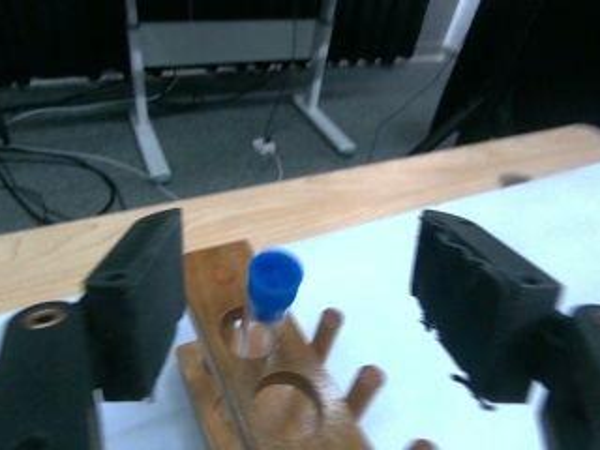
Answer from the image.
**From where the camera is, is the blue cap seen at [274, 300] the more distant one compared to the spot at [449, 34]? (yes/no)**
no

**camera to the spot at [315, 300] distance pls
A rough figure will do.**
roughly 27 cm

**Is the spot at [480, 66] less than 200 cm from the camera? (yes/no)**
yes

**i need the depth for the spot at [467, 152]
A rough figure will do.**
roughly 51 cm

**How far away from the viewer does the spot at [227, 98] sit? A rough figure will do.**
roughly 190 cm

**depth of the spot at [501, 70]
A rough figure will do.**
roughly 137 cm

